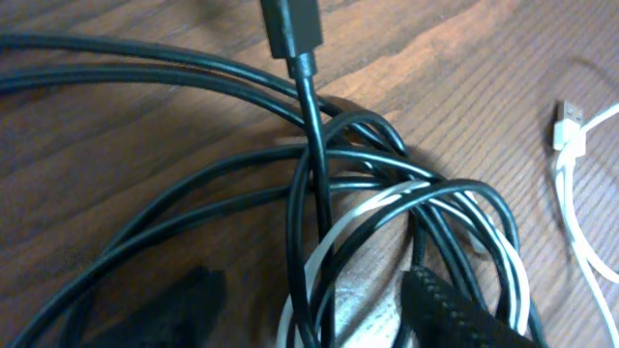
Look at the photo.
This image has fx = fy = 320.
Up or down in the image to point at the plug near (566, 133)?
Options: up | down
up
How far to the side of the end effector does the plug near (566, 133) lie?
Options: left 13.1 cm | right 13.1 cm
right 13.1 cm
What's the distance from my viewpoint to the plug near (566, 133)?
Options: 27.6 cm | 15.9 cm
15.9 cm
